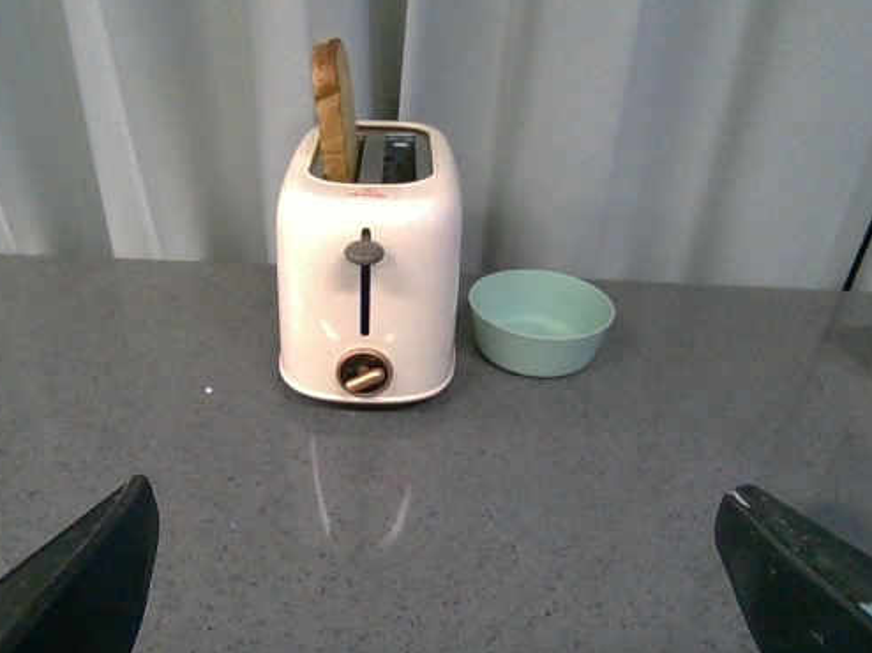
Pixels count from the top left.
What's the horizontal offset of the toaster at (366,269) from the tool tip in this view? left by 1.0 centimetres
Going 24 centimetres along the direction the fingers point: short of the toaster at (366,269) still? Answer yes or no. yes
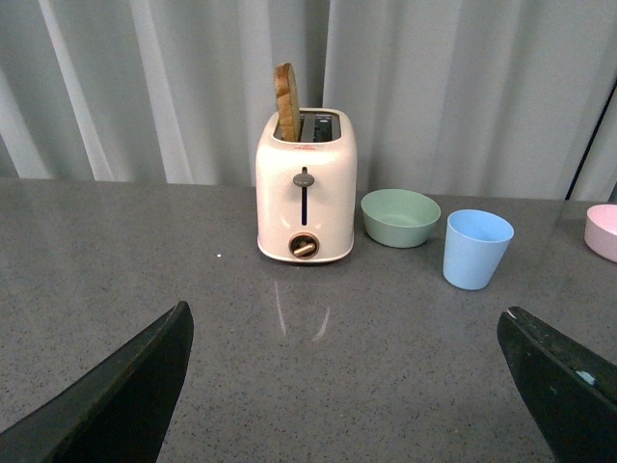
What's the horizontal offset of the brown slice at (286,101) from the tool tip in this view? left by 3.5 centimetres
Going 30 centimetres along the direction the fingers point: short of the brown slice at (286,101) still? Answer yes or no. yes
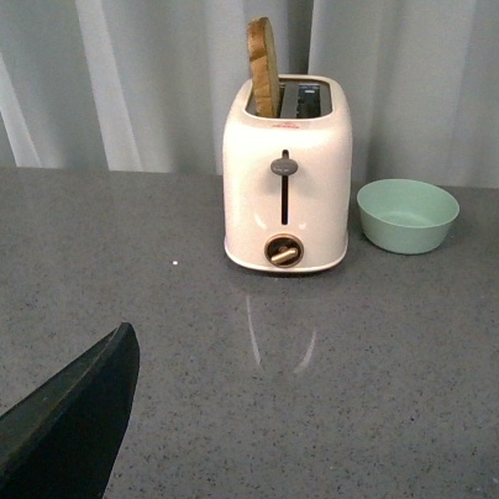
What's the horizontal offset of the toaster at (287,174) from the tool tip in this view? left by 0.7 centimetres
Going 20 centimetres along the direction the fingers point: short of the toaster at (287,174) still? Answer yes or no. yes
